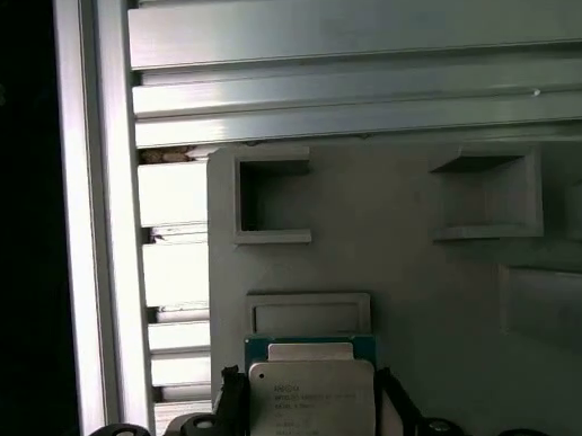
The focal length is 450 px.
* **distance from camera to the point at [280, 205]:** 8.6 in.
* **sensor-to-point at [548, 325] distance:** 7.1 in.
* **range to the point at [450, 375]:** 8.5 in.
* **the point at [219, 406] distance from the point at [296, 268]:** 3.9 in.
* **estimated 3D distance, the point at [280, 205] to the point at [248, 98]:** 2.3 in.
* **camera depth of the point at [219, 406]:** 4.9 in.
